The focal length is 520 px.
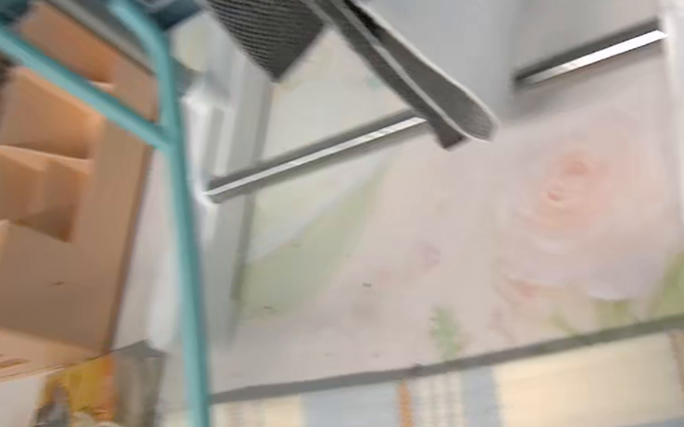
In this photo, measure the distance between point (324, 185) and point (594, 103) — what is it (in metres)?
0.22

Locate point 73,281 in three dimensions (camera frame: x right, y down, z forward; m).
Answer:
(-0.212, 0.059, 0.517)

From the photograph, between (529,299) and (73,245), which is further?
(73,245)

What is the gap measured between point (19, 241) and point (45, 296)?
43 mm

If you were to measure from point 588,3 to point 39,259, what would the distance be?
459mm

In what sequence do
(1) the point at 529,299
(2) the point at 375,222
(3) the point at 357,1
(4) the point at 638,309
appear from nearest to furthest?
1. (3) the point at 357,1
2. (4) the point at 638,309
3. (1) the point at 529,299
4. (2) the point at 375,222

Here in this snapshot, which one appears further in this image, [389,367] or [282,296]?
[282,296]

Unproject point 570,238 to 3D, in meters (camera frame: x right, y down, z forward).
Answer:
(0.129, 0.011, 0.278)

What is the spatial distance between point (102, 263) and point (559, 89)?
415 mm

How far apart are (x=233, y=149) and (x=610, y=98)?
11.64 inches

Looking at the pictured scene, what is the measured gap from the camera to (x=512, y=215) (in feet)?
1.02

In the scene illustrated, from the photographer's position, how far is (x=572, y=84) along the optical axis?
323 millimetres

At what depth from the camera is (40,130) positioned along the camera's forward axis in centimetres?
59.8

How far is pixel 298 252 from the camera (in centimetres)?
42.9

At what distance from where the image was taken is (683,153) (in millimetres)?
217

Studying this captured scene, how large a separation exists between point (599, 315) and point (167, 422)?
1.116ft

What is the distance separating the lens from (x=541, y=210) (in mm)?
300

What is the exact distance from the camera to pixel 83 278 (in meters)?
0.52

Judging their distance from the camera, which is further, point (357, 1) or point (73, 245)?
point (73, 245)

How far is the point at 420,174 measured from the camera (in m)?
0.38

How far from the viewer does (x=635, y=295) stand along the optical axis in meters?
0.24

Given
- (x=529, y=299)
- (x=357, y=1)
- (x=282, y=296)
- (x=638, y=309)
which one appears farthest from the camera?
(x=282, y=296)

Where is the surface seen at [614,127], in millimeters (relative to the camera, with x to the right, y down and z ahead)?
(160, -50, 289)
